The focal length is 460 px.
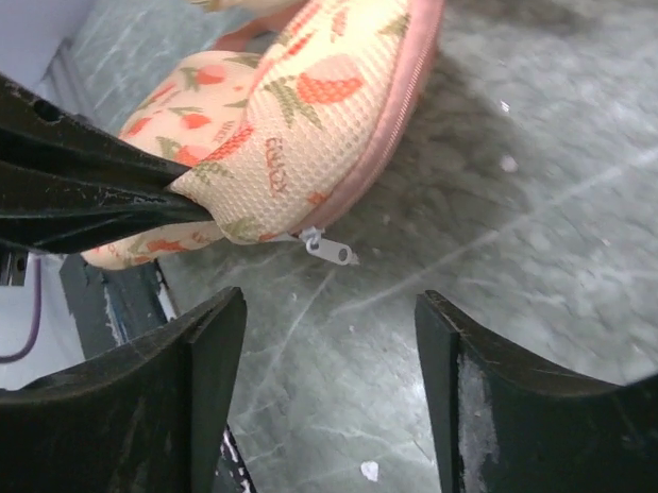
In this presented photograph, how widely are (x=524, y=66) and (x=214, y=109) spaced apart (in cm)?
17.5

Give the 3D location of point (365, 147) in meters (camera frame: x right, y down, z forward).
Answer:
(0.012, -0.033, 0.154)

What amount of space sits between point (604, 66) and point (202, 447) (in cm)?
21.1

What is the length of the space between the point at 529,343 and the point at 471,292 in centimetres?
3.4

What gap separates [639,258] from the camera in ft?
0.558

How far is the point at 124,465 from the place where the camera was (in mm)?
70

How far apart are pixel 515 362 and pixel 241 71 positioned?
10.56 inches

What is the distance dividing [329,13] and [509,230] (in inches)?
4.76

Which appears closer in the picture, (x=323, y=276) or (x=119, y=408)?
(x=119, y=408)

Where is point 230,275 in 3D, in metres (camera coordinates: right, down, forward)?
(-0.067, 0.020, 0.319)

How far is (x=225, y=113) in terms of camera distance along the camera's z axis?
0.903ft

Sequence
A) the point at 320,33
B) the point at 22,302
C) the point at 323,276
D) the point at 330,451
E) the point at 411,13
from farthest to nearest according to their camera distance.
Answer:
the point at 22,302 > the point at 323,276 > the point at 330,451 > the point at 320,33 > the point at 411,13

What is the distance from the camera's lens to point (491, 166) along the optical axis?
215 millimetres

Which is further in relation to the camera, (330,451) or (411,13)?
(330,451)

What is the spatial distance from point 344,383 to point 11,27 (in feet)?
2.233

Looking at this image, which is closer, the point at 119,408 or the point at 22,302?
the point at 119,408

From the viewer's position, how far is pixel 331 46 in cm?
17.1

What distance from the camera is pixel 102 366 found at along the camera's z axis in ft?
0.279

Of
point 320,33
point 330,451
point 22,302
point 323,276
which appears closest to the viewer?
point 320,33

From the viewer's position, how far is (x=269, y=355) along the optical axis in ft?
0.921

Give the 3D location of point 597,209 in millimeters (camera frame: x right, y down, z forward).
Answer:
(110, -15, 182)

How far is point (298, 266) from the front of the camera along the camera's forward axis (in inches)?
11.06

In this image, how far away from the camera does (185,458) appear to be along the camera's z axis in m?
0.094
